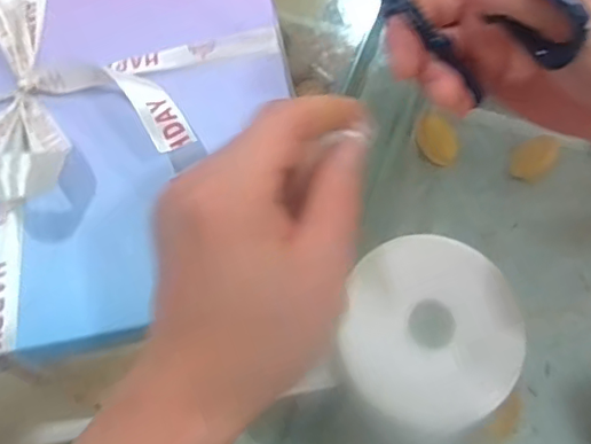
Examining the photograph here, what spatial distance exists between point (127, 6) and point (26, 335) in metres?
0.21

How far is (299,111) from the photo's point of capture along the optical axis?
25.0 cm

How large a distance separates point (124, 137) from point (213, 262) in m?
0.15

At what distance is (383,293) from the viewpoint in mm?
546

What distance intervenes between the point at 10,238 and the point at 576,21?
0.29 meters

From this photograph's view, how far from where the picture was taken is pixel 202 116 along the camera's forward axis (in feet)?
1.18

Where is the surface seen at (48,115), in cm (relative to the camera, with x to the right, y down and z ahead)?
(-14.0, -6.2, 36.4)

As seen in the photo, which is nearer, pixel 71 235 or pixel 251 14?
pixel 71 235

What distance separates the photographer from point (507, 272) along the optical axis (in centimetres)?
90.9

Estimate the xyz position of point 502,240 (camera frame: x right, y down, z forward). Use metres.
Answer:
(0.296, 0.020, 0.932)

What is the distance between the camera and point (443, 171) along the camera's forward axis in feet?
3.16

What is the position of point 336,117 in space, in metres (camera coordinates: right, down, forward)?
(0.017, -0.044, 0.259)

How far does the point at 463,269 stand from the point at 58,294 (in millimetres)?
332

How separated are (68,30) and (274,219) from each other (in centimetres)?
22.8

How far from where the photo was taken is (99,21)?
0.39 m

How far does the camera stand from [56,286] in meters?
0.33

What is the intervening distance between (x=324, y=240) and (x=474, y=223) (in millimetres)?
725

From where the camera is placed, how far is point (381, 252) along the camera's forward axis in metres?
0.55

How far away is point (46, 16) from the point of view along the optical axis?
1.293 feet
